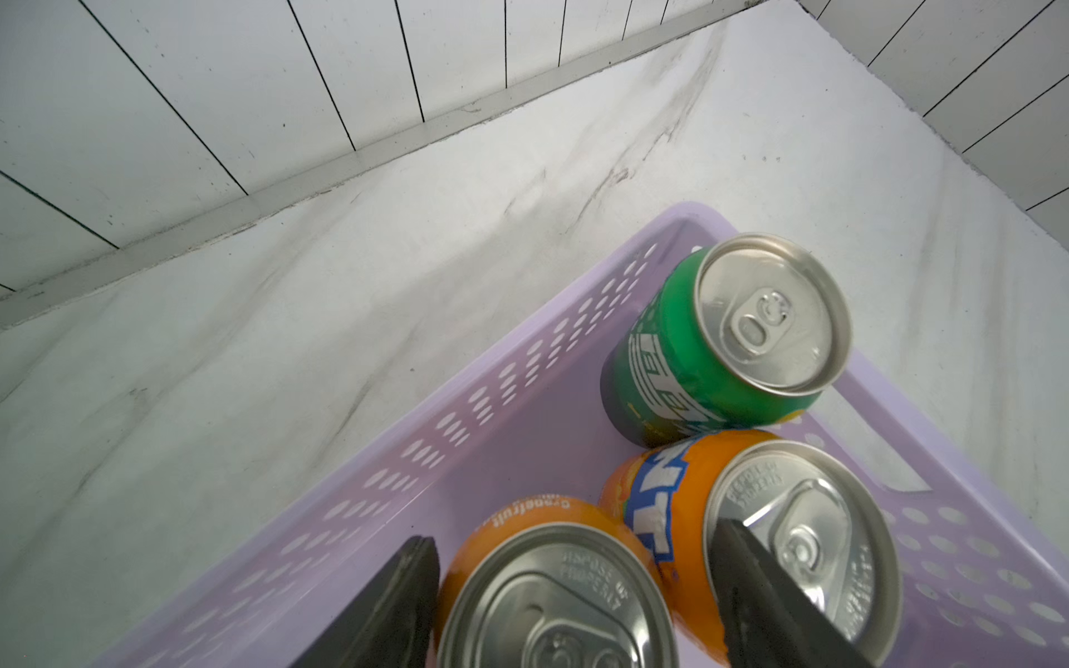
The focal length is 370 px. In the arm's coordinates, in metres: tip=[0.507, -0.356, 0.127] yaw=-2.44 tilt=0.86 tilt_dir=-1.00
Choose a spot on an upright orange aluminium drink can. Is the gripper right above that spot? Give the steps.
Upright orange aluminium drink can: at (555, 602)
Going straight down, the gripper lands at: (554, 547)
Error right in the image ≈ -0.002 m
Error up in the image ≈ -0.009 m
Image right, in the arm's axes = (cos(yaw), sin(yaw)) = (cos(-2.44), sin(-2.44)) = (-0.764, -0.645)
Image up, in the arm's axes = (-sin(yaw), cos(yaw)) = (0.645, -0.764)
Move = error right × image right + error up × image up = -0.002 × (-0.764, -0.645) + (-0.009) × (0.645, -0.764) = (-0.004, 0.008) m
Target = tip + move = (0.507, -0.356) + (-0.004, 0.008) = (0.503, -0.348) m
Length of the move = √((-0.004)² + 0.008²) = 0.009 m
Lined up (within 0.02 m)? 0.009 < 0.02, so yes
